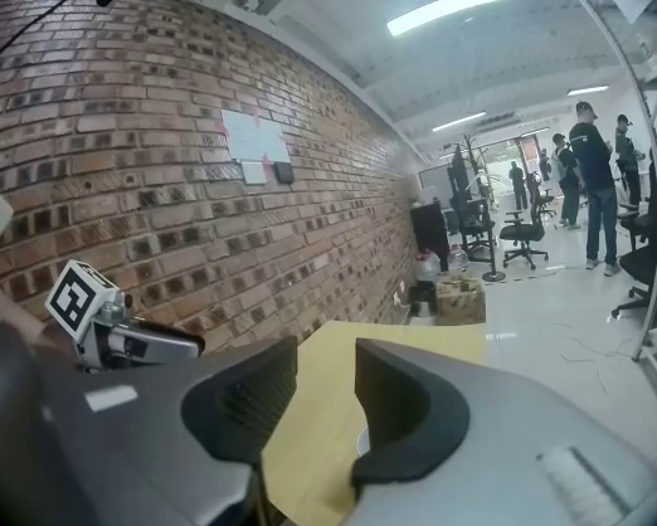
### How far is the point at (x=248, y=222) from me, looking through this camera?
It's 60.1 cm away.

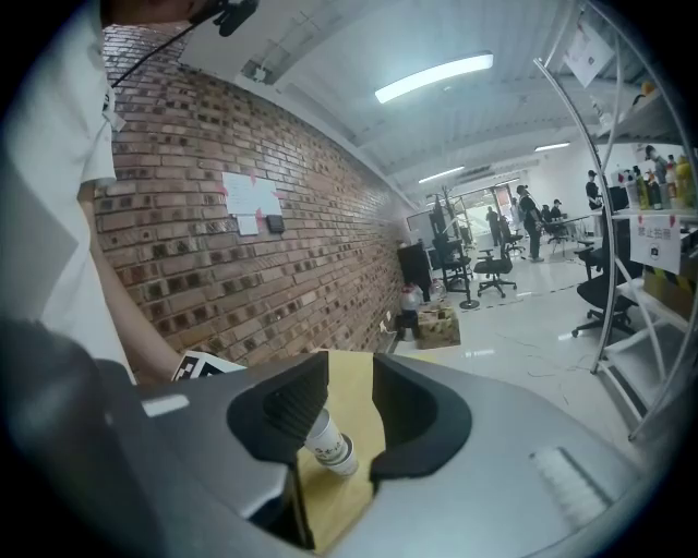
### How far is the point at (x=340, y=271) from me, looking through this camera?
It's 118.3 cm away.

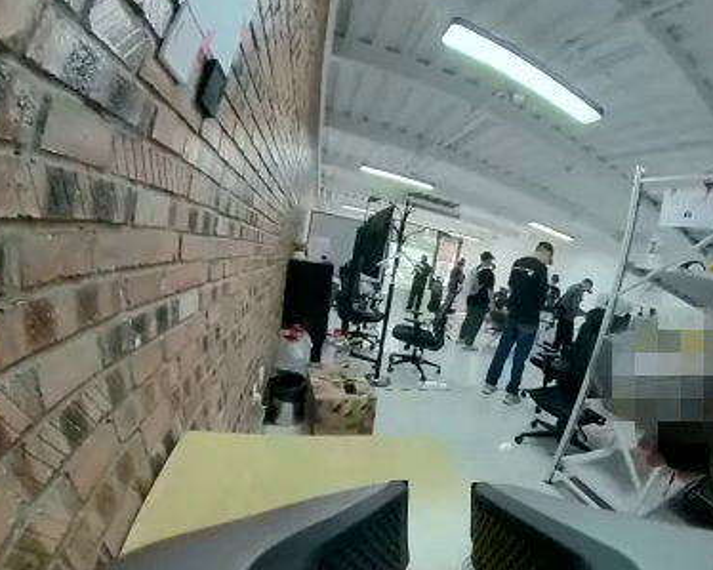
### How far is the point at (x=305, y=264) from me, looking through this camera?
It's 263.2 cm away.

